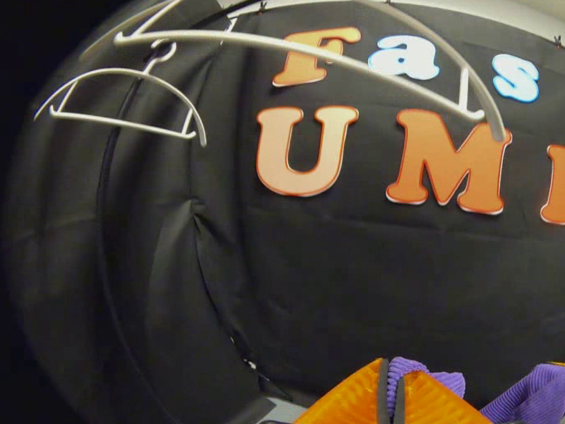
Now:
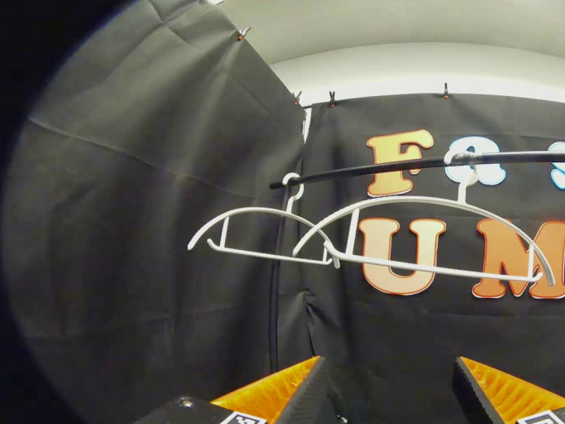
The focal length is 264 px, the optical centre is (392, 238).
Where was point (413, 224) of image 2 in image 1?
[319, 112]
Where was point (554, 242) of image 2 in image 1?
[490, 147]
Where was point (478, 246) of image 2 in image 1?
[396, 139]
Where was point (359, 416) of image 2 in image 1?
[268, 359]
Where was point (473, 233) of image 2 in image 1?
[392, 124]
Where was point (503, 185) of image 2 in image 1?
[434, 82]
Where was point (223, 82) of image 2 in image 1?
out of view
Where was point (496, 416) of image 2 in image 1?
on the gripper
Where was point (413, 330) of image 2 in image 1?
[312, 246]
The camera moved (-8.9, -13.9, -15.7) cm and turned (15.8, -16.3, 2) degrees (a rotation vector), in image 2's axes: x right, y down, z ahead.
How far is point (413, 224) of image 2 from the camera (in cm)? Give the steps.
In image 1: (319, 112)
Lens distortion: too large to triangulate
Estimated depth: about 94.3 cm
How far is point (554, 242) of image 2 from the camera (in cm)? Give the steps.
In image 1: (490, 147)
Lens distortion: too large to triangulate
Estimated depth: about 80.6 cm
